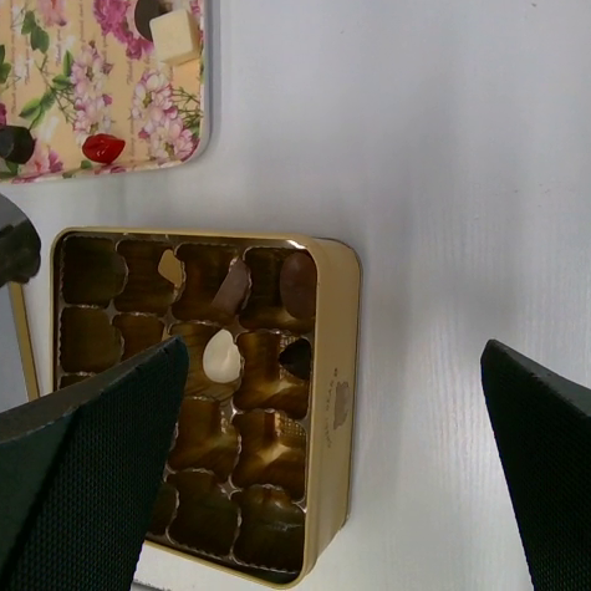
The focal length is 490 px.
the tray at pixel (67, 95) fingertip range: 12.8 inches
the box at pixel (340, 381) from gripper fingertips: 4.5 inches
